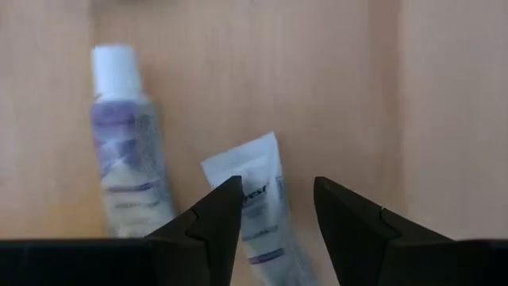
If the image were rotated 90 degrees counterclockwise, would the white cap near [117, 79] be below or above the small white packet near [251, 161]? below
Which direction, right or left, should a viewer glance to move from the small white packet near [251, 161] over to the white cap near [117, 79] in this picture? left
